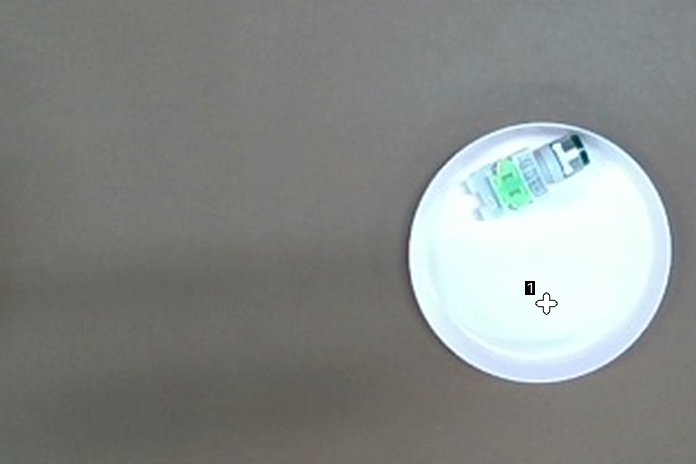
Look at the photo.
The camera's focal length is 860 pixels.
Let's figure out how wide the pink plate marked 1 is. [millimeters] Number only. 187
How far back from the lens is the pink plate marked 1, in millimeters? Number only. 623
